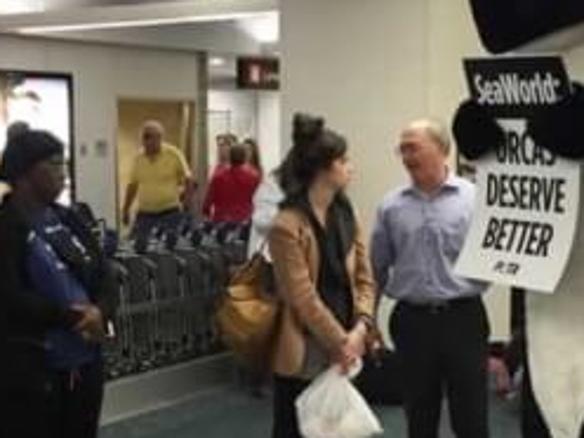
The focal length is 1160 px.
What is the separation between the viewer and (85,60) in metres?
14.8

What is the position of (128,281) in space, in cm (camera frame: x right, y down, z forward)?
(-94, 36, 667)

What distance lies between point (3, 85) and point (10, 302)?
10647 millimetres

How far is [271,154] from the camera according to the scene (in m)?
21.8

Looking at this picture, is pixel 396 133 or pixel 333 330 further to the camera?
pixel 396 133

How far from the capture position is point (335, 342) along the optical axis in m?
3.93

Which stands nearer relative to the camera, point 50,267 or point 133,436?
point 50,267

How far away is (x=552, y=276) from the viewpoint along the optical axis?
2.05 meters

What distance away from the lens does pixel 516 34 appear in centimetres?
215

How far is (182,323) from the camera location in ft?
23.0

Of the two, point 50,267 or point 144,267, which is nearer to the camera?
point 50,267

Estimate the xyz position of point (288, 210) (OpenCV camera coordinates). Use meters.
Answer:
(-0.01, -0.03, 3.95)

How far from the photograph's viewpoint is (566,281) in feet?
6.96

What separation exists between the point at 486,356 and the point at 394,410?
2336 millimetres

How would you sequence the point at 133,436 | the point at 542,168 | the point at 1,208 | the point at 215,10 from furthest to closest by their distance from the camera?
the point at 215,10, the point at 133,436, the point at 1,208, the point at 542,168

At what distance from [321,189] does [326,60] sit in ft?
10.8

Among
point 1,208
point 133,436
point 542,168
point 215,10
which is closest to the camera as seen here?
point 542,168

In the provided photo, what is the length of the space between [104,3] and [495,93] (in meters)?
13.2

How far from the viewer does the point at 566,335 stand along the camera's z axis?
2.12m

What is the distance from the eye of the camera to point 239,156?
32.1 feet

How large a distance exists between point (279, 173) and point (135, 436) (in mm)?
2282

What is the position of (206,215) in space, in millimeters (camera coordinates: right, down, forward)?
(-730, -28, 9843)

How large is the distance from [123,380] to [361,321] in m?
2.63
